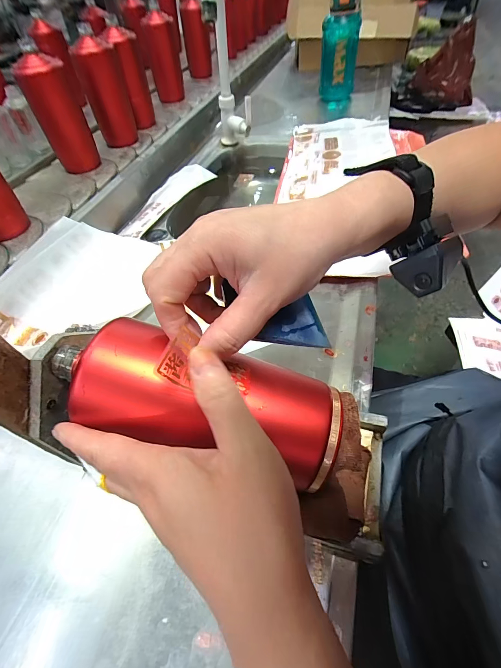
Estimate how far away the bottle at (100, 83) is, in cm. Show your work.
Edges: (86, 33), (125, 147)
Physical size ≈ 25.4 cm
Apparent size = √((125 − 86)² + (147 − 33)²) = 120 px
Focal length ≈ 310 px
Distance from the camera = focal length × physical size ÷ apparent size = 310 × 25.4 ÷ 120 = 65.6 cm
